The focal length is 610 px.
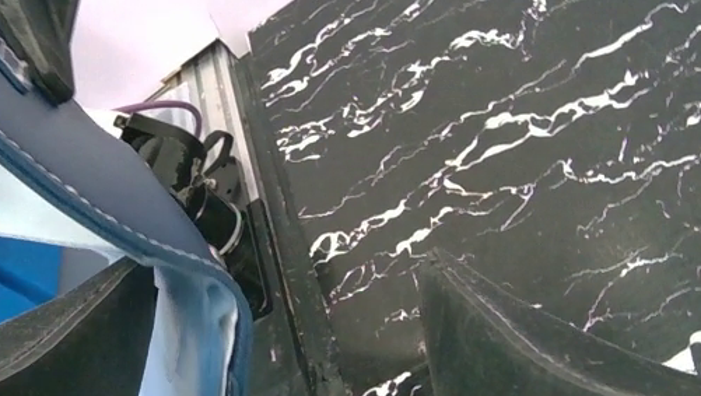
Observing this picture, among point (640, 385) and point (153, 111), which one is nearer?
point (640, 385)

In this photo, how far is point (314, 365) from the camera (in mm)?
455

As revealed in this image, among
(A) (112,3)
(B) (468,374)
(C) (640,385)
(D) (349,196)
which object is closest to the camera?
(C) (640,385)

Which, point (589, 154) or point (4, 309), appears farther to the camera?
point (4, 309)

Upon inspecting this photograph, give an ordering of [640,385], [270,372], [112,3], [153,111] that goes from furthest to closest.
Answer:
[153,111] → [112,3] → [270,372] → [640,385]

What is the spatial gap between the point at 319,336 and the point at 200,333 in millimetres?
337

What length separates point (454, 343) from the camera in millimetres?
117

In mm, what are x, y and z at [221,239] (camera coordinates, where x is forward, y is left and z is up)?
(528, 114, -37)

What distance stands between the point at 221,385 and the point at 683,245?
0.325 metres

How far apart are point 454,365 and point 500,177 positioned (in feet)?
1.173

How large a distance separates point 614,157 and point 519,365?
1.235 ft

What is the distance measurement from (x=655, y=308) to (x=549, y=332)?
305 millimetres

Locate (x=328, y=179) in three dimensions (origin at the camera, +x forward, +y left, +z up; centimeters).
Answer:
(54.7, 2.1, 1.7)

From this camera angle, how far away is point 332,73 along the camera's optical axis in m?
0.627

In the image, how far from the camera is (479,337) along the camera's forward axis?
0.335 ft

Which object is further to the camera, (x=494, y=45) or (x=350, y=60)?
(x=350, y=60)

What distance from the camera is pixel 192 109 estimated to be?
2.345 feet

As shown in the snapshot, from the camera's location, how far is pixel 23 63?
0.490 ft

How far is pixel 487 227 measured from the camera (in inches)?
17.44

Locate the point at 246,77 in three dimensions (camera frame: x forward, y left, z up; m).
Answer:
(0.710, 0.124, 0.143)

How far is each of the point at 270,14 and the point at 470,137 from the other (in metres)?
0.384

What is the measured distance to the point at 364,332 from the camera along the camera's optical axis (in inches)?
17.51

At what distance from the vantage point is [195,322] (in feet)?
0.446
